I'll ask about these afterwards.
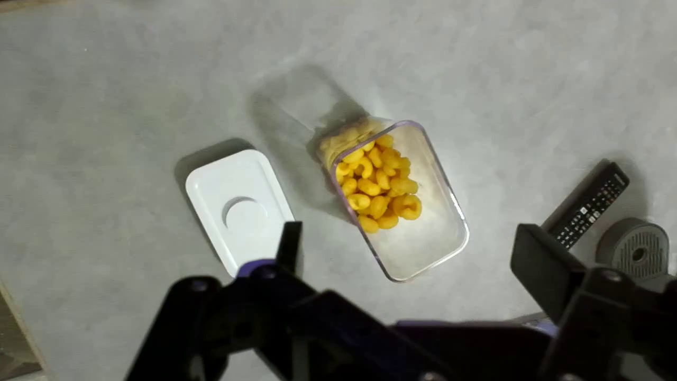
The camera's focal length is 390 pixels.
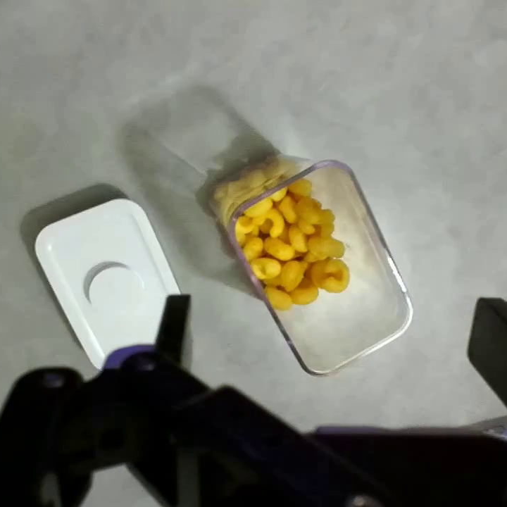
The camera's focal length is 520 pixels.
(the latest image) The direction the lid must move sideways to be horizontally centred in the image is right.
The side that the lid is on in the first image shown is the left.
